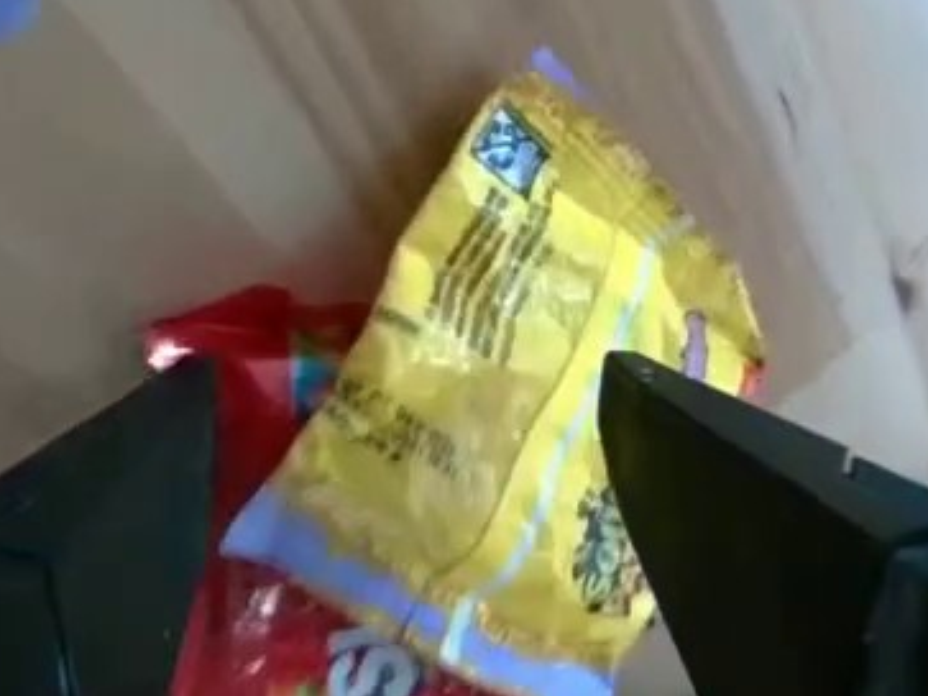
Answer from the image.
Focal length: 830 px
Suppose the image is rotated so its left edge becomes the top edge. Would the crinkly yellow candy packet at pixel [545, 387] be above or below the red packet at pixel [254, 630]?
Below.

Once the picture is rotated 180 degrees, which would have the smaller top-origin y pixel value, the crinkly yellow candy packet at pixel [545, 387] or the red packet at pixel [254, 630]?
The red packet.

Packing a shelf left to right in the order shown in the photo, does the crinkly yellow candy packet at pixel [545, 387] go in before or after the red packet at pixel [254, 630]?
After.

